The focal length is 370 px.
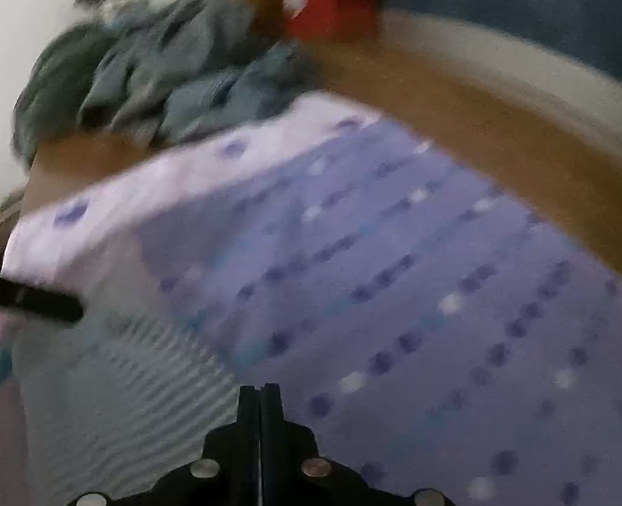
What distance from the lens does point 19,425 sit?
14.8cm

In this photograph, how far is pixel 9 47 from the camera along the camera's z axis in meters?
0.757

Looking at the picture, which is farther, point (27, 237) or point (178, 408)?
point (27, 237)

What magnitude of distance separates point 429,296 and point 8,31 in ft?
4.499

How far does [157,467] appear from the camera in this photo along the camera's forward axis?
5.57 inches

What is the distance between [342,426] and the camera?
0.164 meters

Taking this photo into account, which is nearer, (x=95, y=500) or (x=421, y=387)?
(x=95, y=500)

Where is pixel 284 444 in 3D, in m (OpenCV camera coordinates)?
(-0.006, 0.051, 0.089)

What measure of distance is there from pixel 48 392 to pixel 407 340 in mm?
218

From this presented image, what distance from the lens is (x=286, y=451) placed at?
0.086m

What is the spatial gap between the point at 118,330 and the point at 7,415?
3.80 inches

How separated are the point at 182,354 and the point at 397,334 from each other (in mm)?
124

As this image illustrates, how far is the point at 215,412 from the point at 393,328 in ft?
0.362

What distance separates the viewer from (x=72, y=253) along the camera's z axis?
0.265 m

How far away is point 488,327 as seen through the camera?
0.204 meters

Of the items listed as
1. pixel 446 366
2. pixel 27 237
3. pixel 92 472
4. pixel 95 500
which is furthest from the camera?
pixel 27 237

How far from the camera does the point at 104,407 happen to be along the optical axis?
0.538ft

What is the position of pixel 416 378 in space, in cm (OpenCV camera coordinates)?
(5.8, 6.5, 18.3)

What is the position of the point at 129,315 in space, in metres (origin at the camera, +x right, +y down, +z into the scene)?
(-0.117, 0.039, 0.216)

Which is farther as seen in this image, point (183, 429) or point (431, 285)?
point (431, 285)

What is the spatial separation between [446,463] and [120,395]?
6.92 inches

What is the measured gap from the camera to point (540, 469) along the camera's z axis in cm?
13.7

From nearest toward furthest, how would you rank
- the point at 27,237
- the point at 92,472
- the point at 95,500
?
1. the point at 95,500
2. the point at 92,472
3. the point at 27,237
